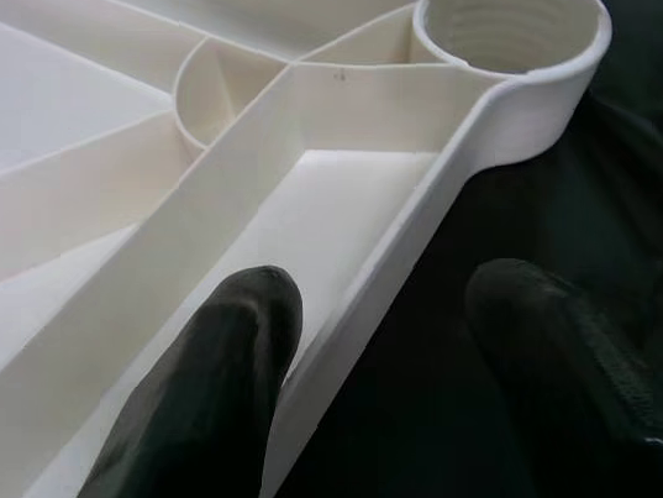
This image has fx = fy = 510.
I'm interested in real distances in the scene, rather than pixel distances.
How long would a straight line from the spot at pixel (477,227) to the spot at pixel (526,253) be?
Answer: Roughly 16mm
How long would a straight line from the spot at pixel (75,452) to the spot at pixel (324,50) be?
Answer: Roughly 139mm
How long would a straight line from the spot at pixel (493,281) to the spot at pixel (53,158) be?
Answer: Roughly 131mm
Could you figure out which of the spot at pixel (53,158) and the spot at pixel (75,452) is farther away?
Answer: The spot at pixel (53,158)
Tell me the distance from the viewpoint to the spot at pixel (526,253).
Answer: Roughly 143mm
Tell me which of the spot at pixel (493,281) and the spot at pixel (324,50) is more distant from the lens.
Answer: The spot at pixel (324,50)
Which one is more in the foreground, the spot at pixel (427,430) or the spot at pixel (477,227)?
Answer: The spot at pixel (427,430)
